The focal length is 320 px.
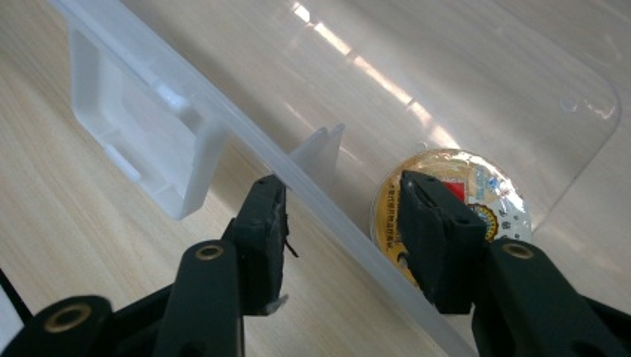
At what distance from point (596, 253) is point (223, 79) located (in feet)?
0.73

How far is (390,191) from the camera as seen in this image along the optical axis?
0.485 ft

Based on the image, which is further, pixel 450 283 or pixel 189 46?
pixel 189 46

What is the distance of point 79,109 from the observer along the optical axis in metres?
0.13

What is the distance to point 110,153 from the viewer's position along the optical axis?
0.13 metres

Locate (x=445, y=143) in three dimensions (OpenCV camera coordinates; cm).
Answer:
(7.4, -2.0, 18.2)

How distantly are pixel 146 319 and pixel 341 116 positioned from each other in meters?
0.15

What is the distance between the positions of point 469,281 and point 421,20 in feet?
0.58

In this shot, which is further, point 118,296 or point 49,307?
point 118,296

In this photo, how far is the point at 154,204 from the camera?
177 mm

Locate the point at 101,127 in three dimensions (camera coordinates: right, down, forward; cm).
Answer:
(-8.7, -2.1, 13.1)

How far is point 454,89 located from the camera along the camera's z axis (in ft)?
0.62

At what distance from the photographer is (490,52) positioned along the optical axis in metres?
0.19

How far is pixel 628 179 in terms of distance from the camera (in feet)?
0.57

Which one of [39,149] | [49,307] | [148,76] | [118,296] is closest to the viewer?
[49,307]

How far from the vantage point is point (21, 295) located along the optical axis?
168 millimetres

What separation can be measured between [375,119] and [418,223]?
108 millimetres
